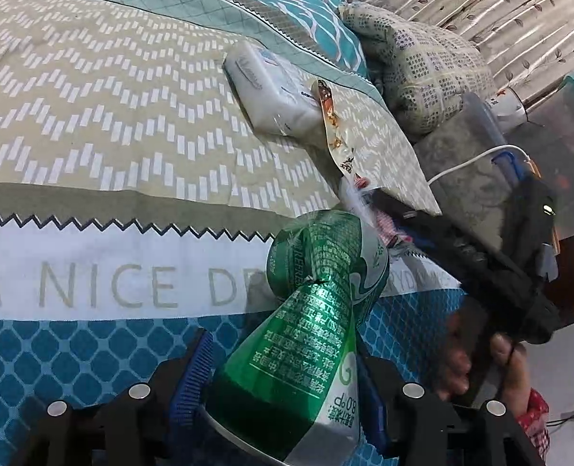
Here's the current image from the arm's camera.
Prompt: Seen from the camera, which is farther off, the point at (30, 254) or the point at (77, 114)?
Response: The point at (77, 114)

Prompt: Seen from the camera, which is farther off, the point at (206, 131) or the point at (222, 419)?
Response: The point at (206, 131)

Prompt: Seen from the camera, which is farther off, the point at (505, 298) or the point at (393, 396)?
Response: The point at (505, 298)

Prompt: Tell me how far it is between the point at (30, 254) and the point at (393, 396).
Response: 14.1 cm

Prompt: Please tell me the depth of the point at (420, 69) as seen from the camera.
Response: 55.7 cm

